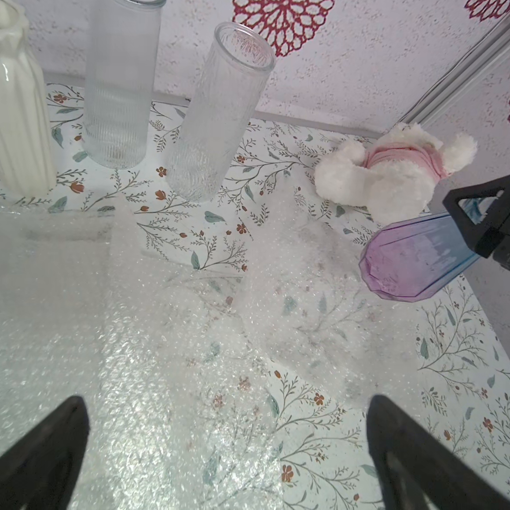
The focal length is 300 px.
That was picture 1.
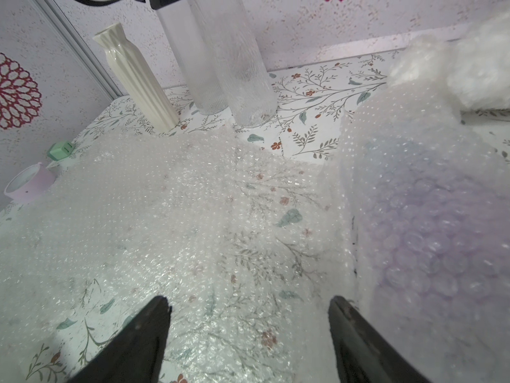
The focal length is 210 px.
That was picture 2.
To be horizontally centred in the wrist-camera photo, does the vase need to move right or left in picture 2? Right.
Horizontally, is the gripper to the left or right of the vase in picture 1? Right.
